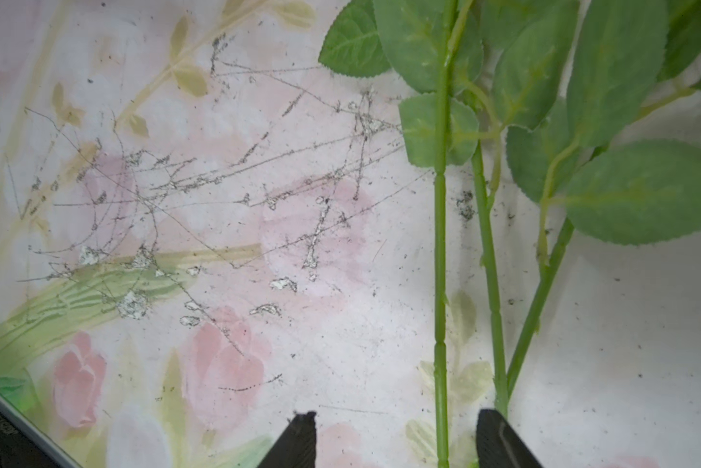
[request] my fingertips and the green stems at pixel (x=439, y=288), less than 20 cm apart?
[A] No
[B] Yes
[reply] [B] Yes
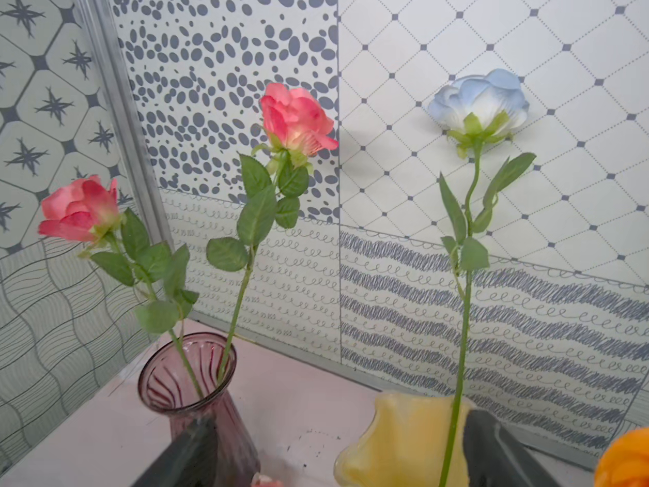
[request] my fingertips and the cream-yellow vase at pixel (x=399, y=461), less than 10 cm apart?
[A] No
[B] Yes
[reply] [A] No
